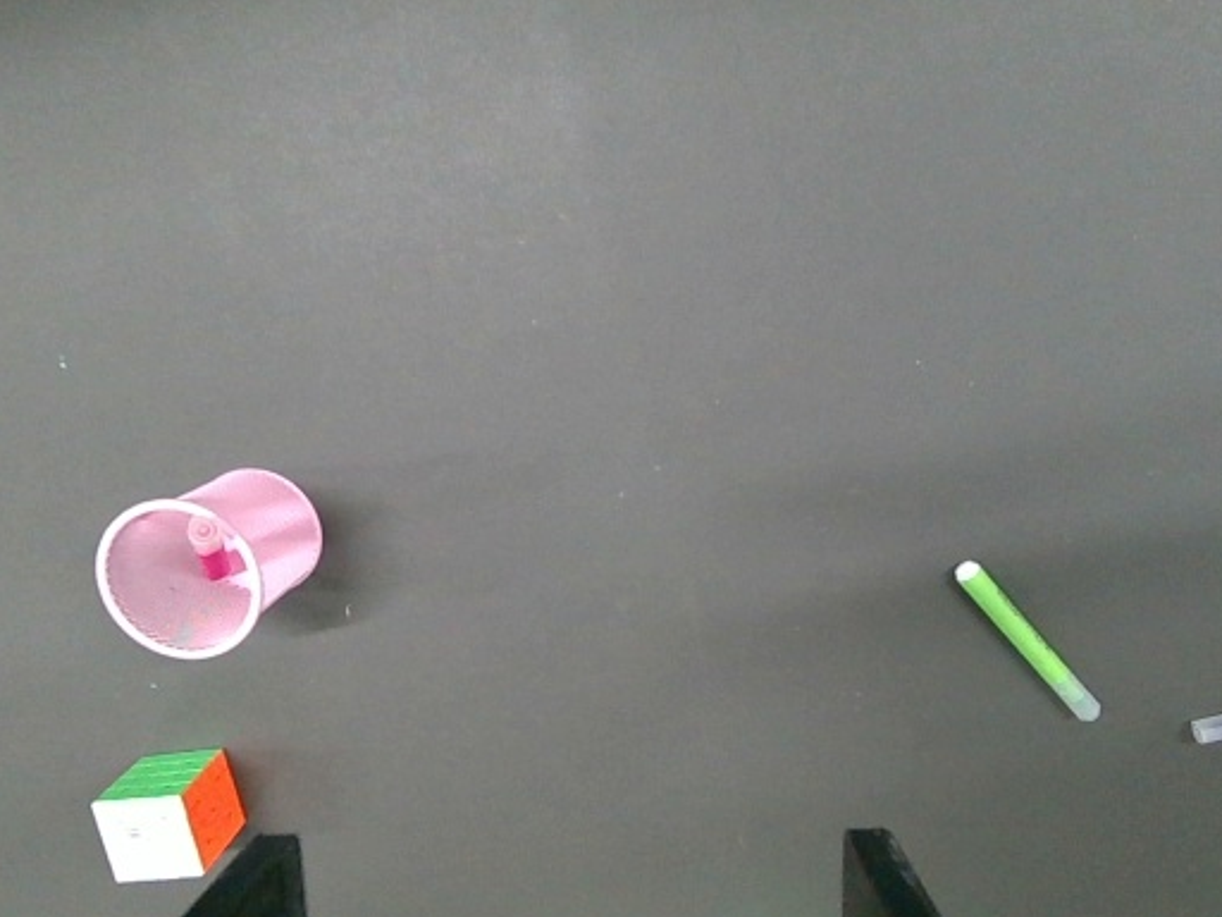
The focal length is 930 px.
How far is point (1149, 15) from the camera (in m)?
0.47
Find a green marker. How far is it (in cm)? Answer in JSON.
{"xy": [974, 579], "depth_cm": 55.1}
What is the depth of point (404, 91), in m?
0.50
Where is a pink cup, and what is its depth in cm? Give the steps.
Pixel: (189, 607)
Opposite edges: (107, 605), (320, 528)
Span in the image = sqrt((320 - 107)^2 + (605 - 528)^2) = 226 px
Real span: about 12.4 cm
Distance = focal length * real span / span in the image = 930 * 12.4 / 226 = 51.0 cm
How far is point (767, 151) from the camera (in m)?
0.50
